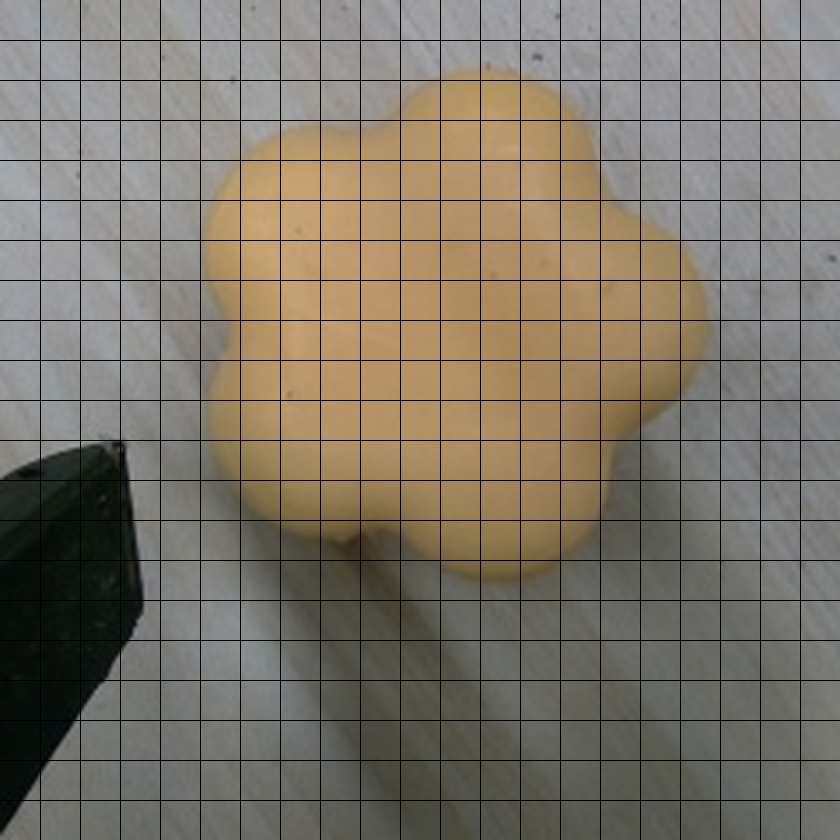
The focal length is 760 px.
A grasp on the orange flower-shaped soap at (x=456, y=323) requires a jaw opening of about six centimetres.
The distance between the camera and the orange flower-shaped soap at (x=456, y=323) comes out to nine centimetres.
